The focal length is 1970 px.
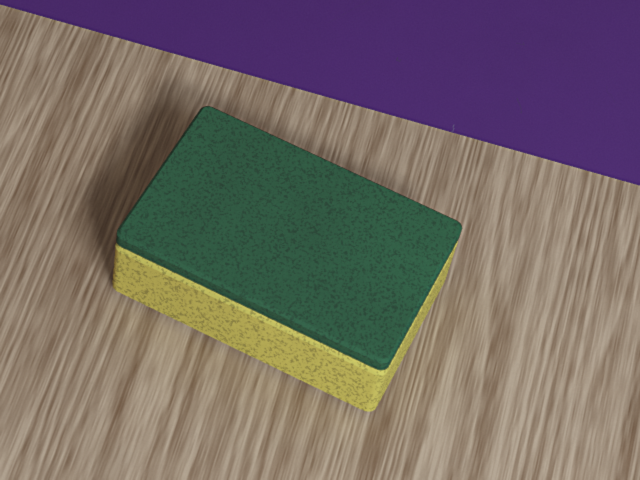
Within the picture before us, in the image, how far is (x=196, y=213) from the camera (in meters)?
0.598

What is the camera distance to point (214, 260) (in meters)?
0.589

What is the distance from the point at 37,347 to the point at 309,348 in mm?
84

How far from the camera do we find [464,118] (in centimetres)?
67.6

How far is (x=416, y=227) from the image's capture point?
0.606 m

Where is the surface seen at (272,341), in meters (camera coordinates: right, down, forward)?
(-0.014, 0.031, 0.595)

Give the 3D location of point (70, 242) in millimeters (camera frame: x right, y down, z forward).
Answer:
(-79, 1, 624)

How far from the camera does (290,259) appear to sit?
593 mm

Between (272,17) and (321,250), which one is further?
(272,17)

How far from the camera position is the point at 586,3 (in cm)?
71.4

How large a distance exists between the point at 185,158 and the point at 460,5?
0.145 meters

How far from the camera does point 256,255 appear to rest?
0.592 metres

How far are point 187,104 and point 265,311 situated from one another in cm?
10.6

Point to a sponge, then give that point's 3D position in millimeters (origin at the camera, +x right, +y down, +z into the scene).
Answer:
(285,256), at (-10, 5, 593)

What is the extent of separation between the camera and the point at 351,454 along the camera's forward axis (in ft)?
1.948

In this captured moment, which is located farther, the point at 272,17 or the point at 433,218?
the point at 272,17

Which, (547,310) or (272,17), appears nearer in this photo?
(547,310)

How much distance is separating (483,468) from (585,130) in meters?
0.142
